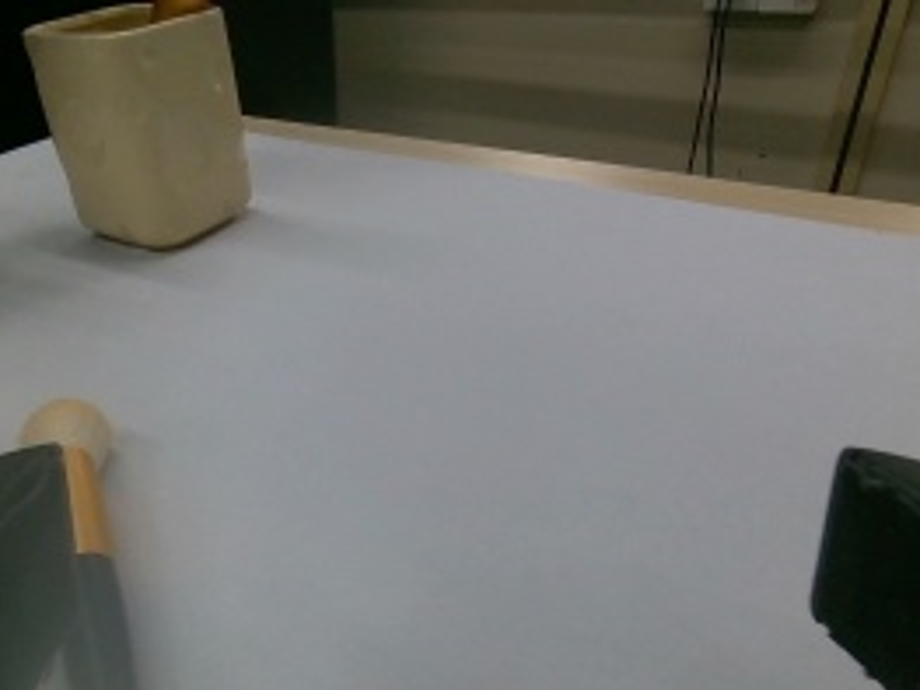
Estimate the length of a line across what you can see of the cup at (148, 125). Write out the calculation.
Real size: about 9.4 cm
Opposite edges: (58, 145), (236, 106)
Size in the image = sqrt((236 - 58)^2 + (145 - 106)^2) = 182 px
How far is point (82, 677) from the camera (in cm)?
18.7
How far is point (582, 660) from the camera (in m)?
0.184
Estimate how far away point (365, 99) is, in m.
1.729
